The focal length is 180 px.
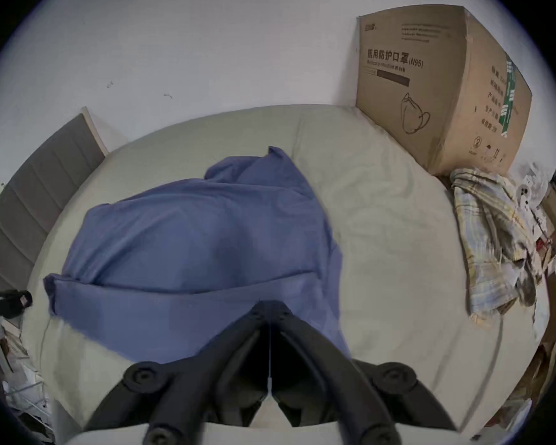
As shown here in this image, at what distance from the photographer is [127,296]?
193mm

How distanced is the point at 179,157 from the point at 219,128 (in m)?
0.205

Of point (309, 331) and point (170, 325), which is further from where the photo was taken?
point (170, 325)

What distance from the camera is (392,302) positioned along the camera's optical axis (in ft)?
0.608

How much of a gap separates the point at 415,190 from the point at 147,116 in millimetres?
1164

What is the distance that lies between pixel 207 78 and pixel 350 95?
2.250 ft

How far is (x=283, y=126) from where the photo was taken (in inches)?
21.01

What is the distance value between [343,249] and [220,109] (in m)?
0.852

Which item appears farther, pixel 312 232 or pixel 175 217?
pixel 175 217

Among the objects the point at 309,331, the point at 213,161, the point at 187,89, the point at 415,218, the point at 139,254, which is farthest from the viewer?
the point at 187,89

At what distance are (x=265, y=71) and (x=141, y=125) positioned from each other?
0.714 m

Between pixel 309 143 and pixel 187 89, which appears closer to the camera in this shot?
pixel 309 143

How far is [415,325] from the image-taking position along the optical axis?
0.160 meters

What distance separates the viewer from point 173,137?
603 mm

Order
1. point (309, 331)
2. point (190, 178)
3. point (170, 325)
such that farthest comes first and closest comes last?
point (190, 178) > point (170, 325) > point (309, 331)

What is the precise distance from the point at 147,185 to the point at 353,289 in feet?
1.671

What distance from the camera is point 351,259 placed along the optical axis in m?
0.231

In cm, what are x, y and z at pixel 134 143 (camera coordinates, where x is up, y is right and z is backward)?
(42.3, -74.8, -69.1)

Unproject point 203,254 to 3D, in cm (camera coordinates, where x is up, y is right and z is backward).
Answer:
(-4.6, -10.8, -24.3)

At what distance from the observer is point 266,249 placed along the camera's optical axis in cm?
24.0

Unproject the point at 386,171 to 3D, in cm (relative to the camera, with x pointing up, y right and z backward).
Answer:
(11.6, 24.9, -35.7)

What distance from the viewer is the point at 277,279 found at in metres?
0.210

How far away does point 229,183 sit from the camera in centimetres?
31.3
